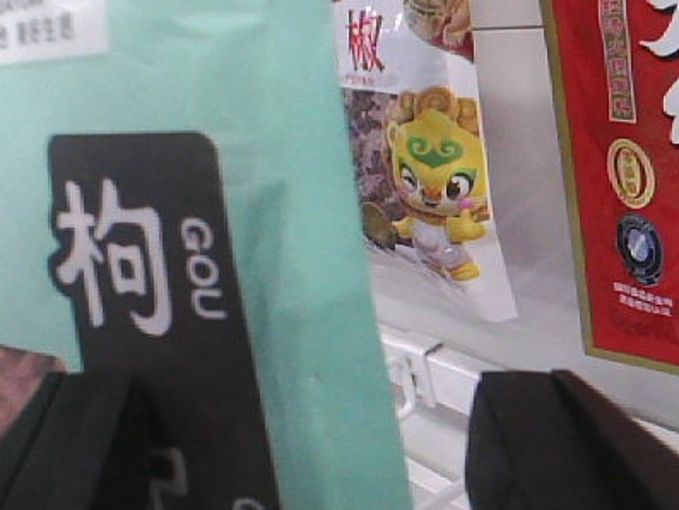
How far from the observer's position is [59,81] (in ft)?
0.356

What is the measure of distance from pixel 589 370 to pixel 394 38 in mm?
206

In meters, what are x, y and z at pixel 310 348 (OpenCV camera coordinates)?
(-0.004, 0.011, 0.103)

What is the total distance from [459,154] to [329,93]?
0.709 feet

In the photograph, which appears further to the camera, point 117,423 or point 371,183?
point 371,183

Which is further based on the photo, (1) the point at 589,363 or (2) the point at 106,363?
(1) the point at 589,363

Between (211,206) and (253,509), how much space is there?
0.140 feet

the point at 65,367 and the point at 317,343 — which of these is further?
the point at 65,367

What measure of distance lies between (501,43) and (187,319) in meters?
0.309

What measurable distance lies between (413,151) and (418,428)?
0.285m

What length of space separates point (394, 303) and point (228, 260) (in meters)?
0.423

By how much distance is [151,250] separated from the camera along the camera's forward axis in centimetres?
10.8

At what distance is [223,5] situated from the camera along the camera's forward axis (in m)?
0.090

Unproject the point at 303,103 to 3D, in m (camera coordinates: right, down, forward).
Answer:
(-0.004, -0.017, 0.092)

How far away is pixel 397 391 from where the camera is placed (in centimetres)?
50.7

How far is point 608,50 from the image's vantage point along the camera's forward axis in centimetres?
29.5

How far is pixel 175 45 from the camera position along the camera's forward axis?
0.311ft

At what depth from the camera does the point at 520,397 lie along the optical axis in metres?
0.106

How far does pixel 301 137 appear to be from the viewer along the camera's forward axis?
0.306 ft

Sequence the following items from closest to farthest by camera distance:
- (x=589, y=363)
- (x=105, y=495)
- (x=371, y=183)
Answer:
(x=105, y=495) < (x=371, y=183) < (x=589, y=363)

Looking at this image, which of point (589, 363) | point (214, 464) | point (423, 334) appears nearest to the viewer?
point (214, 464)

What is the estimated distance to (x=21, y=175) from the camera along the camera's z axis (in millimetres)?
119

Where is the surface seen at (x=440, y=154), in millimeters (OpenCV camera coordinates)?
(36, -36, 304)
